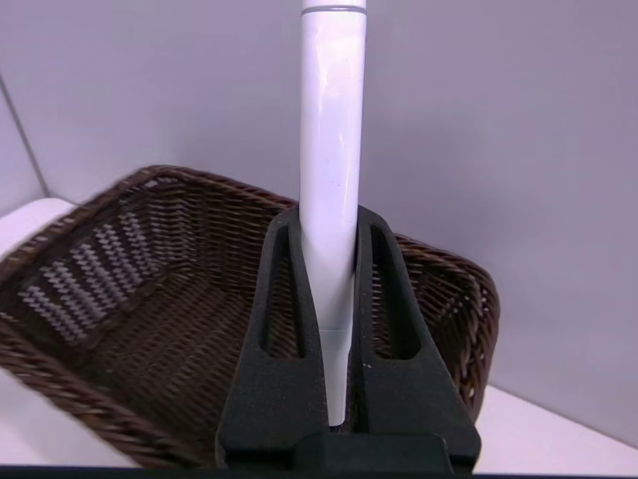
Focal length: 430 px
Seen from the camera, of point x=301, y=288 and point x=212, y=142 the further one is point x=212, y=142.
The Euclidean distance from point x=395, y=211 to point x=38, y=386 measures 23 centimetres.
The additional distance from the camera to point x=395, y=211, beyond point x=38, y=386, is 8 centimetres.
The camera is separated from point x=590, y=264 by 25 centimetres.
